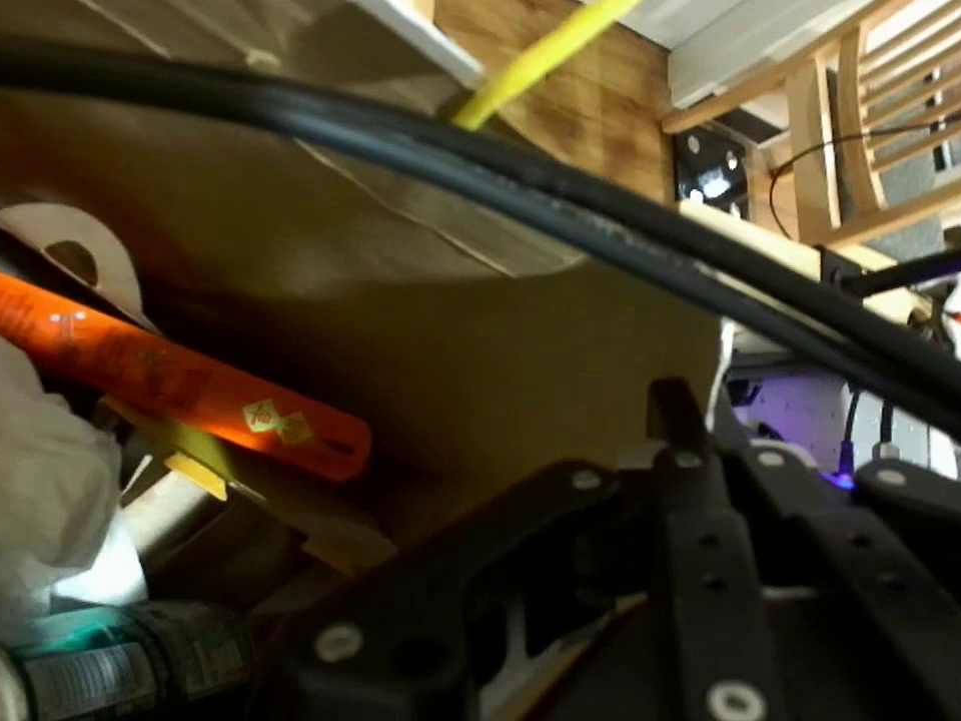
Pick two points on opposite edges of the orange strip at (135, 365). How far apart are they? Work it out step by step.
Physical size ≈ 2.4 cm
Edges: (120, 404), (149, 333)
Size in pixels = √((149 - 120)² + (404 - 333)²) = 77 px
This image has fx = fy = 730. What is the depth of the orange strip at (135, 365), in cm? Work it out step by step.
Distance = focal length × physical size / size in pixels = 730 × 2.4 / 77 = 22.8 cm
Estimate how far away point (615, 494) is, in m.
0.122
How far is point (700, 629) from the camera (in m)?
0.079
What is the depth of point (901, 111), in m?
1.398
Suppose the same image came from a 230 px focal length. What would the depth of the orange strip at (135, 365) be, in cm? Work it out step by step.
Distance = focal length × physical size / size in pixels = 230 × 2.4 / 77 = 7.2 cm
